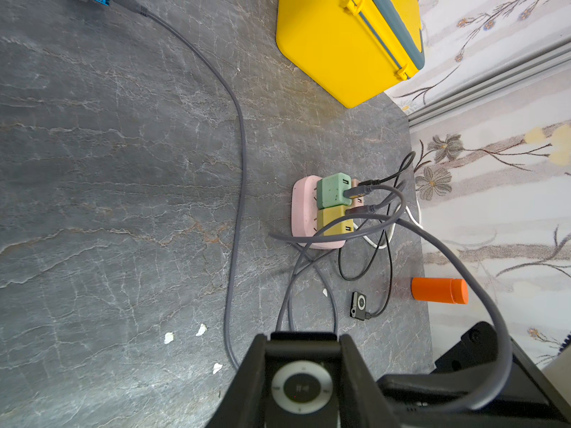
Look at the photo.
Input: I'd like to know which is nearer the camera: the pink power strip near x=303, y=211 or the small black player near x=358, y=305.
Output: The pink power strip is in front.
Input: In terms of distance from the camera, does the surface at x=195, y=116 exceed the surface at x=284, y=360?
Output: yes
Input: Tell me how far into the scene the surface at x=568, y=28 sits, measured from the camera. Use cm.
Output: Roughly 49.8 cm from the viewpoint.
Input: What's the range from the camera to the surface at x=246, y=238 (cm)?
Output: Roughly 29.6 cm from the viewpoint.
